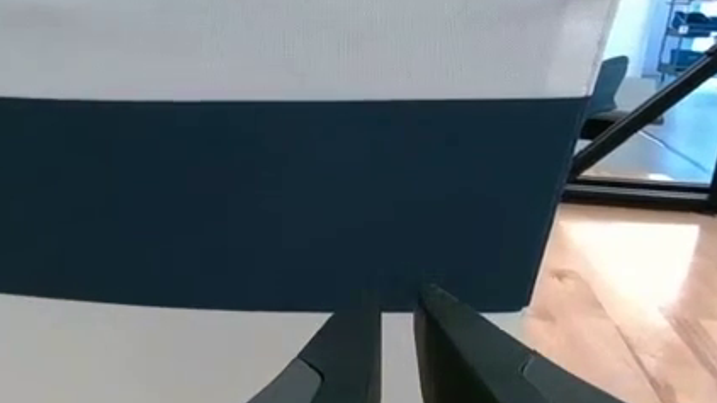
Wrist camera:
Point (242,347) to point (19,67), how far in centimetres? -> About 10.1 cm
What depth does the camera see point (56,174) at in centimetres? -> About 15.1 cm
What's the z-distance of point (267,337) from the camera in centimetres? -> About 17.1 cm
